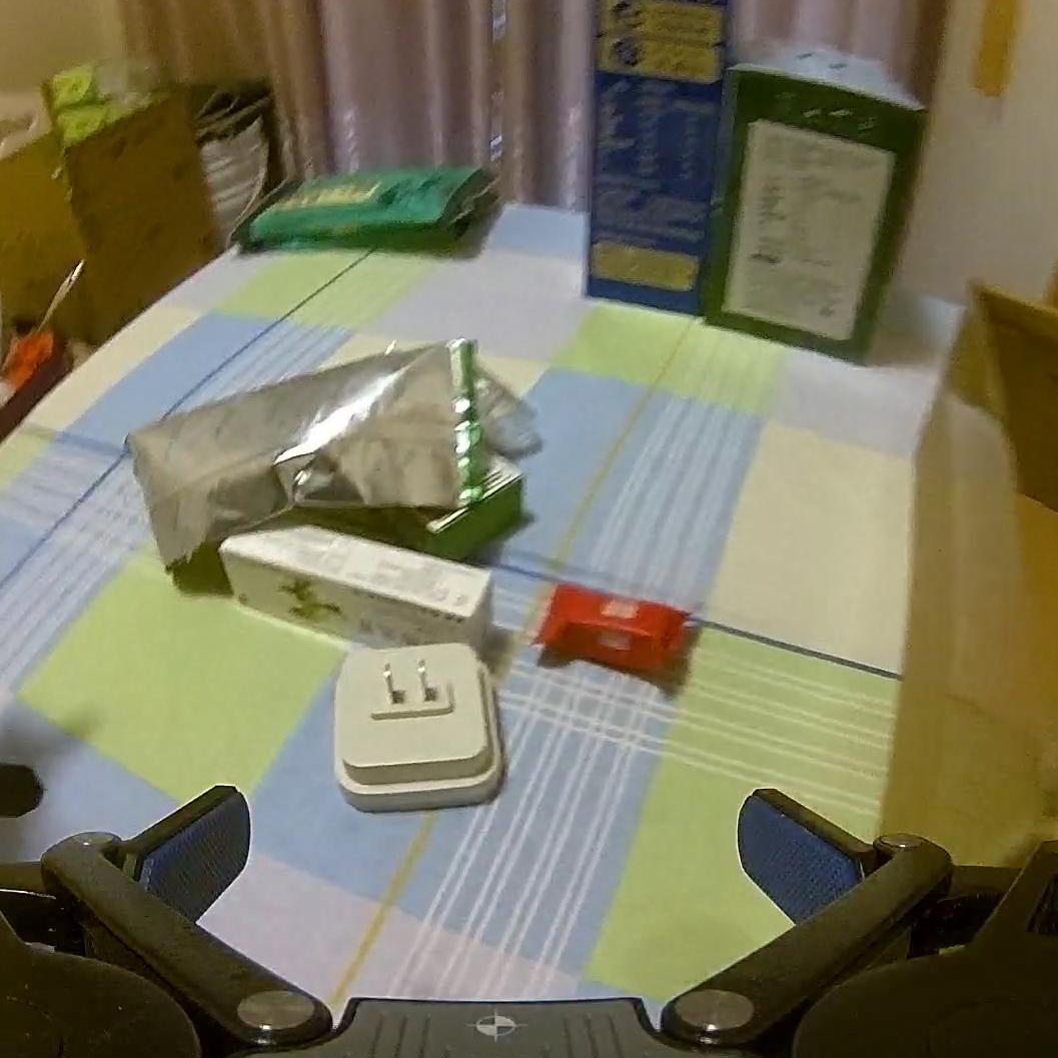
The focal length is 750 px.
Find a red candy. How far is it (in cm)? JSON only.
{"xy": [627, 634], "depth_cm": 31.5}
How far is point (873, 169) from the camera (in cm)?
37.7
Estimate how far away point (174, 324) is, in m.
0.551
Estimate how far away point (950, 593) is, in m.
0.270
